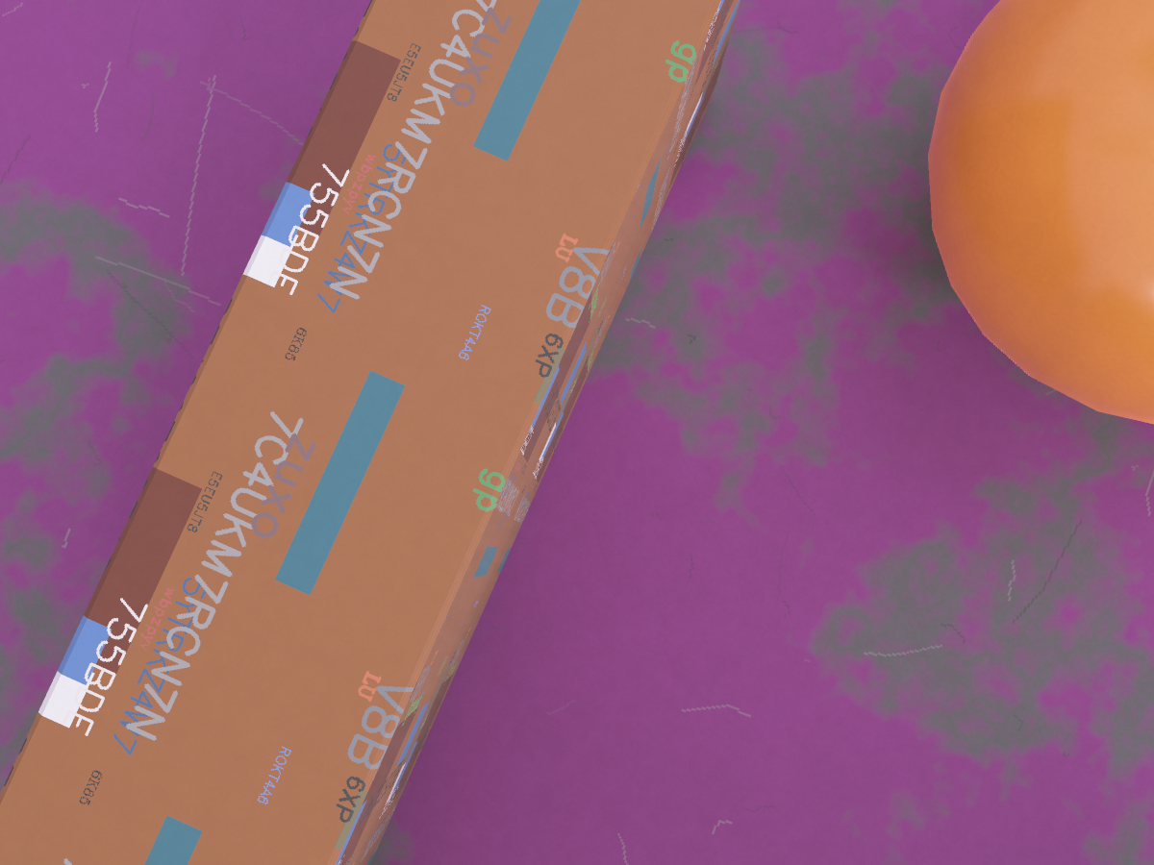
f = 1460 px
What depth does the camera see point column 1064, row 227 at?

20 centimetres.

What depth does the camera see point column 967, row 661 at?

26 centimetres.

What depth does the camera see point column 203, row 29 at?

27 centimetres.

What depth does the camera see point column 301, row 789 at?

17 centimetres.

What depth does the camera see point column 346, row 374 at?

17 centimetres.

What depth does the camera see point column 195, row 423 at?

17 centimetres.

